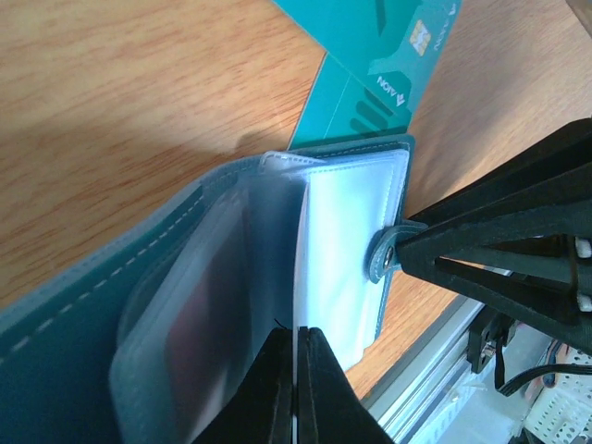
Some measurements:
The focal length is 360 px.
<question>How much distance separates the camera from the spot at 505,53?</question>
<answer>0.175 metres</answer>
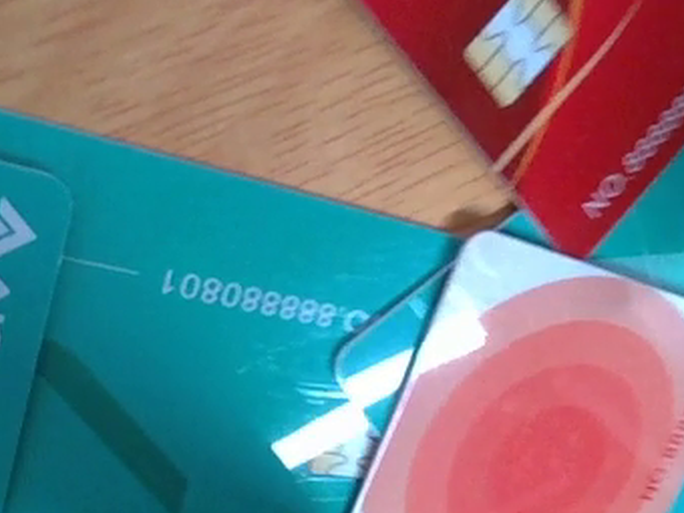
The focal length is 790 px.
<question>How much distance separates the camera from the spot at 11,385?</question>
<answer>0.073 metres</answer>
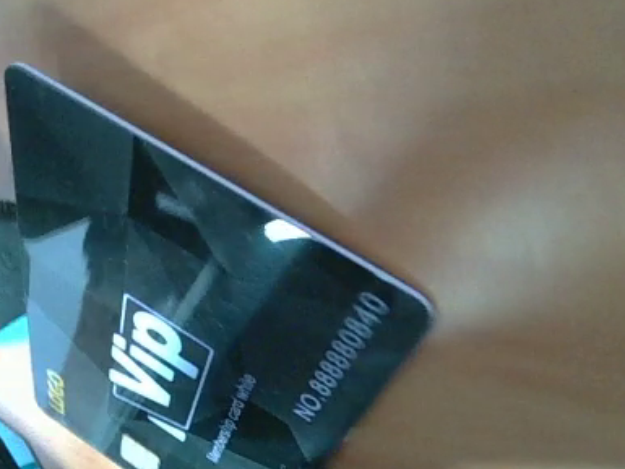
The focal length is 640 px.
<question>How much distance separates the camera from the spot at 75,12?</question>
<answer>0.068 metres</answer>
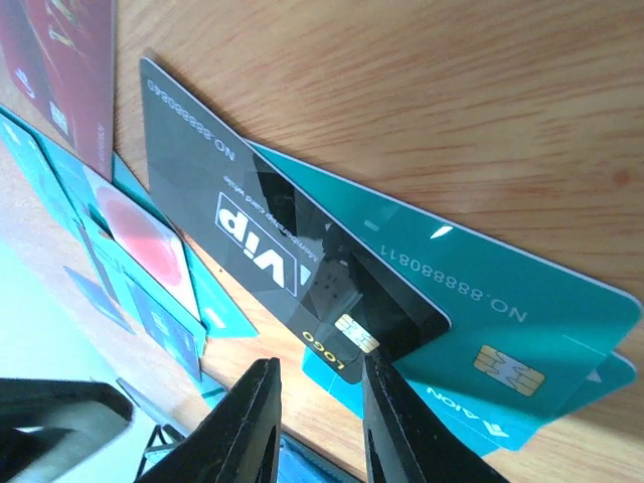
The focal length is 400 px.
<question>How much distance separates the camera from the spot at 511,399?</question>
<answer>0.076 metres</answer>
